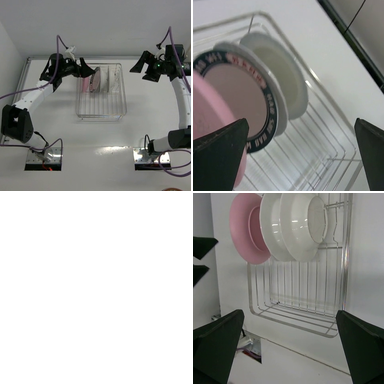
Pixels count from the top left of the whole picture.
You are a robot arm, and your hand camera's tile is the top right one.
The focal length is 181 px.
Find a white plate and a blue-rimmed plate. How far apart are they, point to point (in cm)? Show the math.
White plate: at (283, 77), depth ≈ 30.8 cm
Blue-rimmed plate: at (238, 97), depth ≈ 29.3 cm
Difference across the image ≈ 8.0 cm
Depth difference = 30.8 - 29.3 = 1.5 cm
Distance = √(difference across the image² + depth difference²) = √(8.0² + 1.5²) = 8.1 cm
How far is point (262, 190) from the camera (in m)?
0.360
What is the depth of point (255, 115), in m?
0.290
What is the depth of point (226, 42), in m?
0.259
